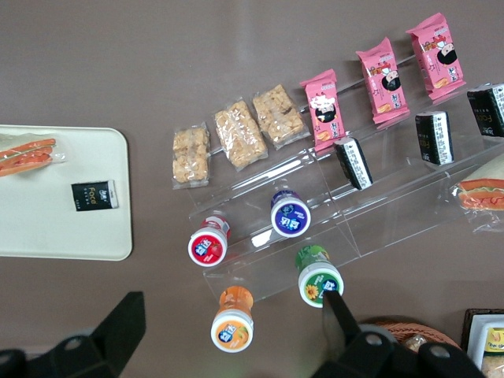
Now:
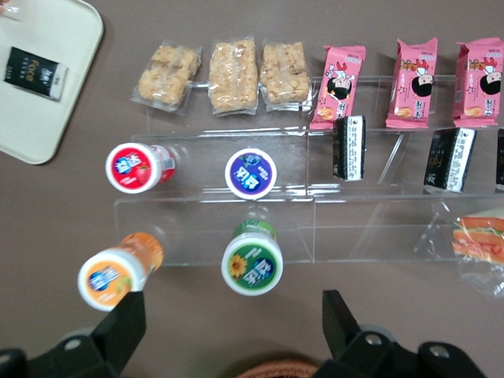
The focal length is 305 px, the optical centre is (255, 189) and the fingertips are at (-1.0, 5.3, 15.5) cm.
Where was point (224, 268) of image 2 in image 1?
[303, 296]
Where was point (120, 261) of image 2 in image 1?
[233, 318]
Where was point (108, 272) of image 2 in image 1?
[229, 328]
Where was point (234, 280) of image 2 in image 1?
[313, 301]
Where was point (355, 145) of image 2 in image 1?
[357, 162]
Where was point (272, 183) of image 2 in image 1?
[309, 219]
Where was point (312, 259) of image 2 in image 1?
[359, 255]
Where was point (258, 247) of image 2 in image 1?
[320, 274]
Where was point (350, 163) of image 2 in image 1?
[359, 176]
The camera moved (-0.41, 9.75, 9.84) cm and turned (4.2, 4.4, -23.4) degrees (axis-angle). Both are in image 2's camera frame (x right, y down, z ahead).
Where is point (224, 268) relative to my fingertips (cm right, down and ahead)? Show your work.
Match in image 1: (303, 296)
Lens distortion: small
Without the rotation = (303, 296) rotated by (-4.2, -4.4, 23.4) degrees = (229, 327)
Disparity in y = 327 - 268 = 59 px
Pixels from centre = 327 - 189 = 138 px
Depth = (focal length * move down - pixels from centre * move ahead) / disparity = (305 * 9.75 - 138 * 9.84) / 59 = (2973.75 - 1357.92) / 59 = 1615.83 / 59 = 27.4 cm
Right of the camera = (x - centre x) * depth / focal length = (224 - 255) * 27.4 / 305 = -2.8 cm
Down from the camera = (y - centre y) * depth / focal length = (268 - 189) * 27.4 / 305 = 7.1 cm
From the fingertips = (right, down, depth) - fingertips = (-2.8, 7.1, 27.4) - (-1.0, 5.3, 15.5) = (-1.8, 1.8, 11.9) cm
Would closing now pinch that exact spot? no
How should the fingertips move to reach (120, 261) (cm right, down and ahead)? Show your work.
Match in image 1: (233, 318)
Lens distortion: small
Without the rotation = (233, 318) rotated by (-4.2, -4.4, 23.4) degrees = (152, 321)
Disparity in y = 321 - 261 = 60 px
Pixels from centre = 321 - 189 = 132 px
Depth = (focal length * move down - pixels from centre * move ahead) / disparity = (305 * 9.75 - 132 * 9.84) / 60 = (2973.75 - 1298.88) / 60 = 1674.87 / 60 = 27.9 cm
Right of the camera ≈ -12.5 cm
Down from the camera ≈ 6.6 cm
From the fingertips = (right, down, depth) - fingertips = (-12.5, 6.6, 27.9) - (-1.0, 5.3, 15.5) = (-11.5, 1.3, 12.4) cm
Would closing now pinch that exact spot? no
